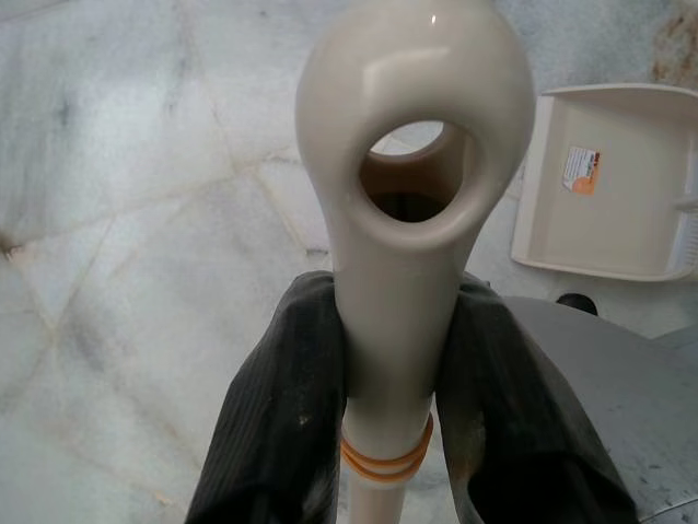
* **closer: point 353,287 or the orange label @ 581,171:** Point 353,287.
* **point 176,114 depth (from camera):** 650 millimeters.
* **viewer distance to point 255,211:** 654 millimeters.
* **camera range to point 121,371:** 670 millimeters.
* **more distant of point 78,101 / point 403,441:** Point 78,101.
